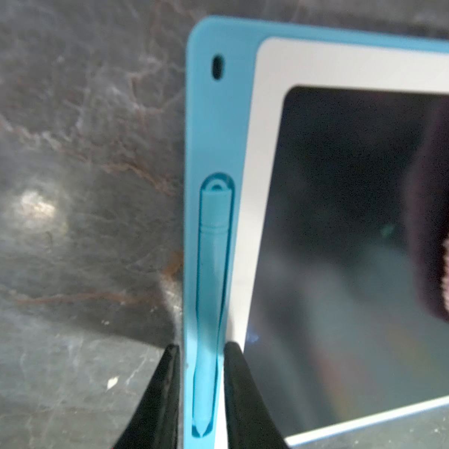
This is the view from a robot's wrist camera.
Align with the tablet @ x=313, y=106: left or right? My answer: right.
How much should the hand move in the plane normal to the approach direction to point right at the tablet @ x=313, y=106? It's 0.030 metres to the right and 0.083 metres up.
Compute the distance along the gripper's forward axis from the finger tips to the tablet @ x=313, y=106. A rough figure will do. Roughly 1 centimetre.
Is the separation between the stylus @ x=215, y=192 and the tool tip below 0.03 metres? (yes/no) No
